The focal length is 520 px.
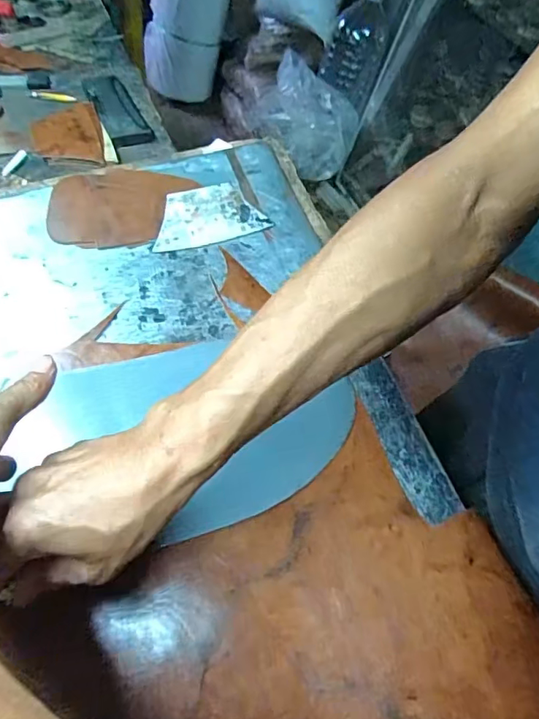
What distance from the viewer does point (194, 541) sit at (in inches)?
14.96

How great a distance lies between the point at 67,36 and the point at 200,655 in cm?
87.2

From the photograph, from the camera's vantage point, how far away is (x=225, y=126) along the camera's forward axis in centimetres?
197.3

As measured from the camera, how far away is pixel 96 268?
496 millimetres

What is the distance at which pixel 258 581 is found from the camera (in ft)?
1.213

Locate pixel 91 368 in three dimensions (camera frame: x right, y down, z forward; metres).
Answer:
(-0.150, 0.006, 0.443)

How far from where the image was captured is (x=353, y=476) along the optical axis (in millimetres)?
410

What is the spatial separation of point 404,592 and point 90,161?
545mm

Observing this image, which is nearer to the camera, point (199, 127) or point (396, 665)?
point (396, 665)

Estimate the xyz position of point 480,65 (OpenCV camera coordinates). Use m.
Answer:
(0.648, -0.905, 1.520)

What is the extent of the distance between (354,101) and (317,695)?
5.573 ft

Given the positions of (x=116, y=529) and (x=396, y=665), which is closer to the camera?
(x=116, y=529)

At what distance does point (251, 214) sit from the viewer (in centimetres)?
53.5

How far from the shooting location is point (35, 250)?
19.67 inches

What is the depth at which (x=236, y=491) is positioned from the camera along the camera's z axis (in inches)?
15.55

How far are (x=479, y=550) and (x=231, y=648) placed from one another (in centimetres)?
18.5

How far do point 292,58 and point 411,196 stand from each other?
66.92 inches

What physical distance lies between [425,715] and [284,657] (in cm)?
8.9

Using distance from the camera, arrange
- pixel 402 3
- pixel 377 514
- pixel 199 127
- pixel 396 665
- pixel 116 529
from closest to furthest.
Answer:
1. pixel 116 529
2. pixel 396 665
3. pixel 377 514
4. pixel 402 3
5. pixel 199 127

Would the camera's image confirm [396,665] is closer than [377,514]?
Yes

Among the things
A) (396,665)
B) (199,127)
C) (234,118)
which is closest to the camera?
(396,665)

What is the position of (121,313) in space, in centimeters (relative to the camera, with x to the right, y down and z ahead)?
(-13.5, -4.4, 47.4)

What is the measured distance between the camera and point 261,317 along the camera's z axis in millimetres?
307
